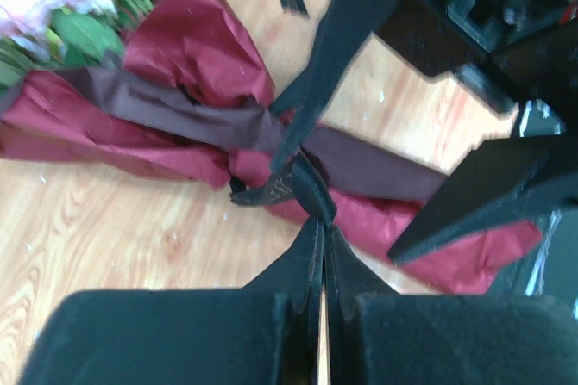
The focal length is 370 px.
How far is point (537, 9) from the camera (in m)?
0.111
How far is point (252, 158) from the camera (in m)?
0.288
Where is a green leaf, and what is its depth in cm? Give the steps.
Location: (86, 34)
Opposite edges: (78, 48), (96, 19)
Size in the image = sqrt((96 - 78)**2 + (48 - 19)**2) = 34 px
Physical size ~ 3.0 cm
Depth = focal length * physical size / size in the image = 370 * 3.0 / 34 = 32.6 cm
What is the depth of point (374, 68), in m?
0.376
